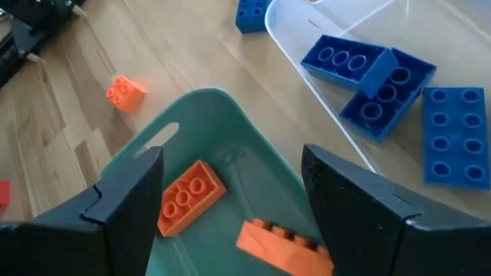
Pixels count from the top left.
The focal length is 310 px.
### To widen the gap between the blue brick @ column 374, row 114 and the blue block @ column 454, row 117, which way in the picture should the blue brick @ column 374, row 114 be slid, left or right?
left

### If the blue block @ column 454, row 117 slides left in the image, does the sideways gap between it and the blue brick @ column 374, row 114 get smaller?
yes

